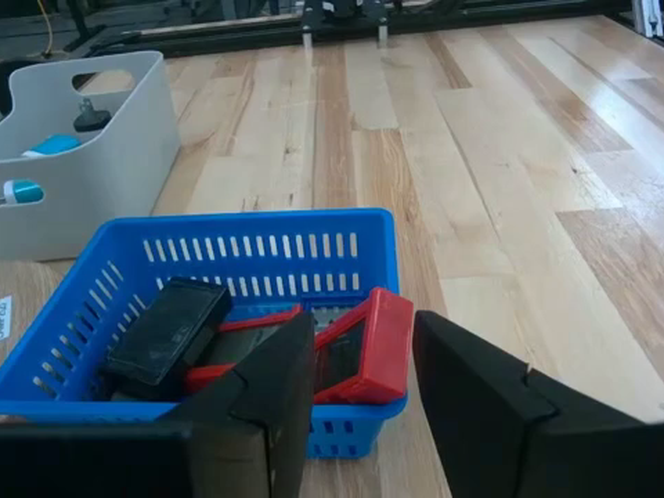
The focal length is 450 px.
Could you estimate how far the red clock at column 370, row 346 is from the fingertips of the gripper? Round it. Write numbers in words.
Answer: Four centimetres
